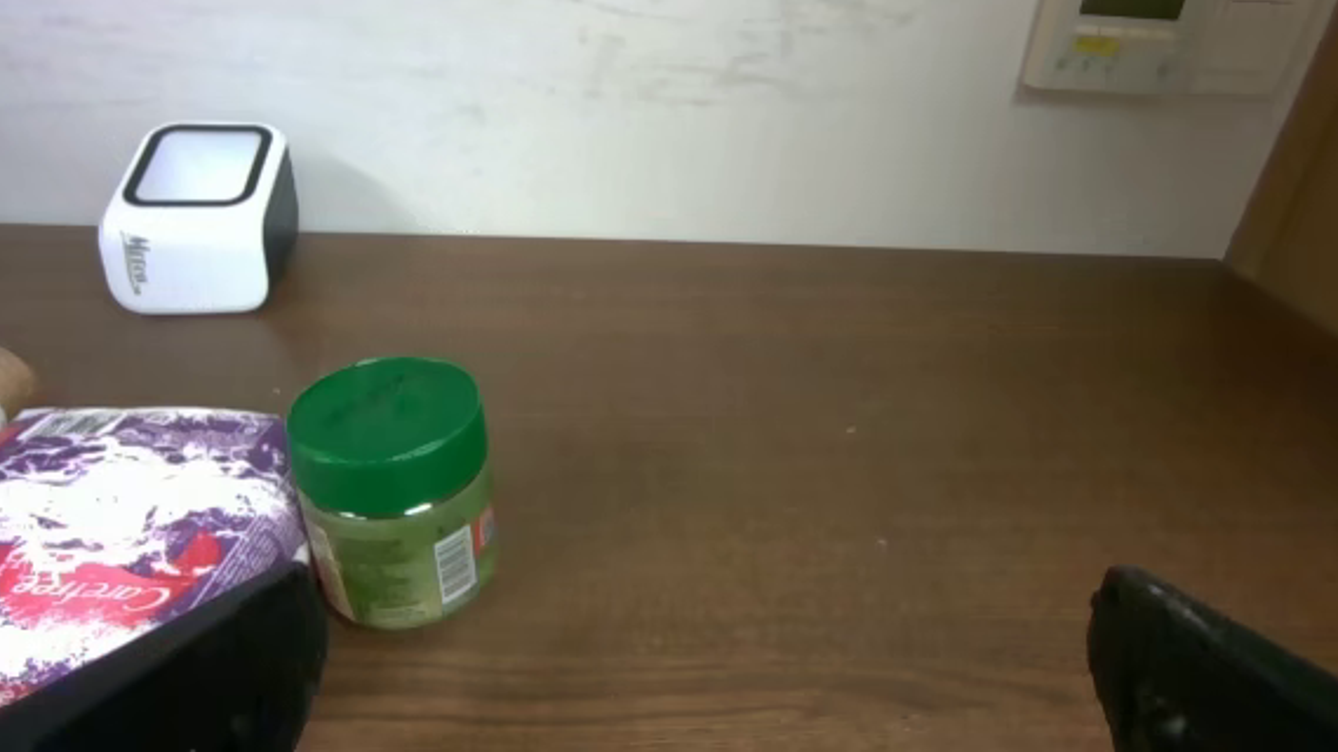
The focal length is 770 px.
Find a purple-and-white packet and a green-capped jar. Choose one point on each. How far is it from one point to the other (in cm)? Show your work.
Purple-and-white packet: pixel (123, 504), depth ≈ 25.0 cm
Green-capped jar: pixel (389, 419), depth ≈ 26.5 cm
Difference in the image plane ≈ 8.6 cm
Depth difference = 26.5 − 25.0 = 1.5 cm
Straight-line distance = √(difference in the image plane² + depth difference²) = √(8.6² + 1.5²) = 8.7 cm
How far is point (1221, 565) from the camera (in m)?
0.352
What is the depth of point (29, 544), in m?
0.231
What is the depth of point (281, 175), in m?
0.522
